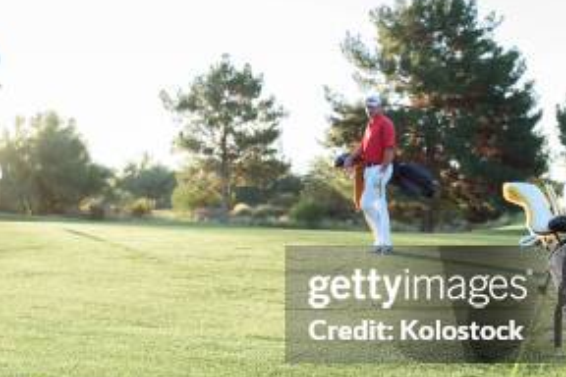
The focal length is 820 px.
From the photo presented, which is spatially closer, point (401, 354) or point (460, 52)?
point (401, 354)

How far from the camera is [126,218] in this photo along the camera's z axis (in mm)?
56472

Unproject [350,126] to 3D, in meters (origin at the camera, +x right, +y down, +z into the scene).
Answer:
(4.10, -3.83, 51.70)

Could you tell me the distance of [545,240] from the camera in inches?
175

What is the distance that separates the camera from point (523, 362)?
251 inches

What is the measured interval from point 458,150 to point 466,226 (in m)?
5.76

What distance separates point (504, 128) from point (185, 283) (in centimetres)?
4217

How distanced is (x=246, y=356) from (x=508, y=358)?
2.00m

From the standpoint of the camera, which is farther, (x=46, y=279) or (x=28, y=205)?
(x=28, y=205)

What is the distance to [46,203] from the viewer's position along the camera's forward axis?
65775mm

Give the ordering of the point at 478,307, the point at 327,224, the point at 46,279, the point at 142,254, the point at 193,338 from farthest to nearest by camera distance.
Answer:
the point at 327,224, the point at 142,254, the point at 46,279, the point at 478,307, the point at 193,338

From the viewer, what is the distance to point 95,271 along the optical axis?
485 inches

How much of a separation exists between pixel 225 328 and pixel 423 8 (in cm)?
4700

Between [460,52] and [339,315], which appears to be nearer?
[339,315]

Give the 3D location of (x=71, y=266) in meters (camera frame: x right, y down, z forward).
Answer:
(-3.45, 1.28, 13.18)

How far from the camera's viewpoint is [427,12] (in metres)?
51.9

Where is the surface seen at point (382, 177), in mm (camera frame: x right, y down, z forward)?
(1535, -173, 13254)

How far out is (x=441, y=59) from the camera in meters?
51.2

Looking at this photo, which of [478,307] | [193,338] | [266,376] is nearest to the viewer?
[266,376]

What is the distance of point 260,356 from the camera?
21.3 ft

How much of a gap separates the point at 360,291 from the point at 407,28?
4424cm

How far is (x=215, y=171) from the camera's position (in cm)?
6608

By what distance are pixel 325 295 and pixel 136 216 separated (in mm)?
51398
